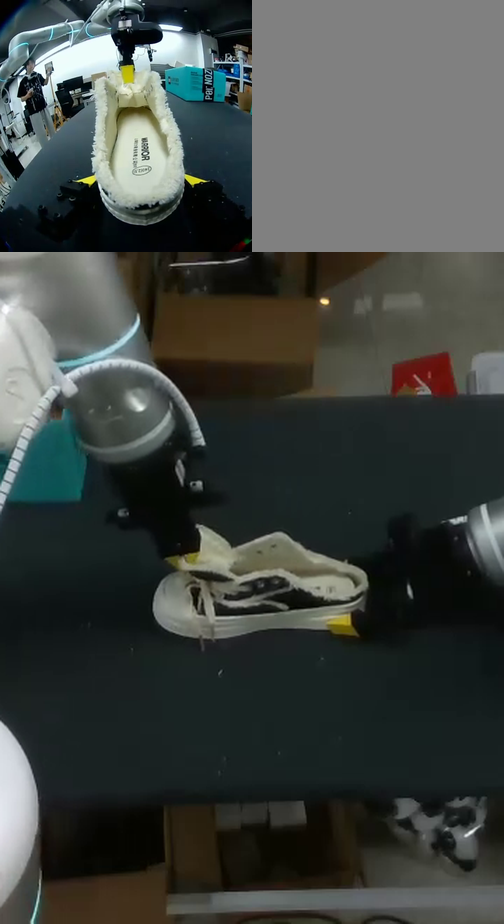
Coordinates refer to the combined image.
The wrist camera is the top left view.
### Could you estimate how far the spot at pixel 199,64 is from the camera? A rough figure will do.
2.7 m

### I want to know how far the spot at pixel 182,55 is from the camera. A rough figure will do.
2.6 m

### From where this photo was taken, how far away is the spot at pixel 166,54? A rough figure will do.
2.6 m

### Guess how far the spot at pixel 207,173 is from the lens. A rough figure will do.
0.1 m

